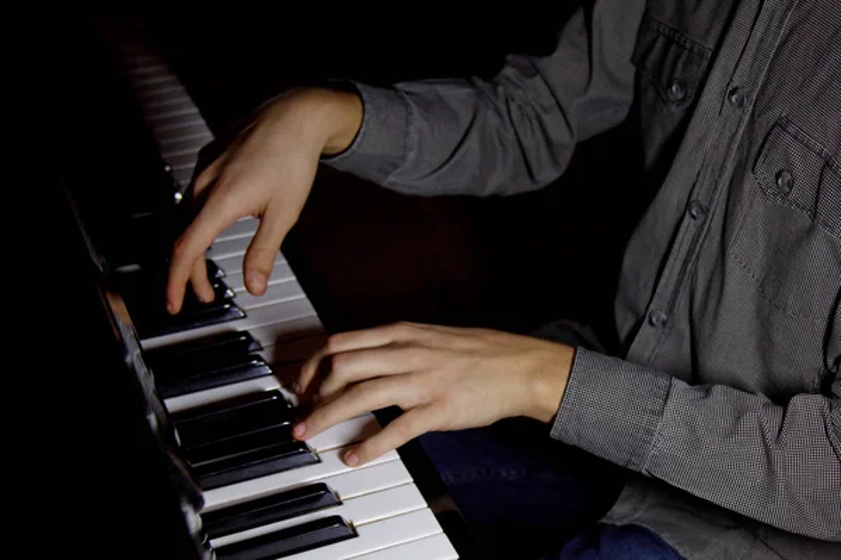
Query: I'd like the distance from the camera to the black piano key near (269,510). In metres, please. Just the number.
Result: 0.926
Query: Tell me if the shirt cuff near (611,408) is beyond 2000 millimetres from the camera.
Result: no
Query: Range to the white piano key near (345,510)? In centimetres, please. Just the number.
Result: 92.8
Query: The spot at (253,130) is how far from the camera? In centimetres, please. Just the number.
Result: 109.0
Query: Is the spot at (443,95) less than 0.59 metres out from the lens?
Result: no
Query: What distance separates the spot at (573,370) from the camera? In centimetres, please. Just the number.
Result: 98.9
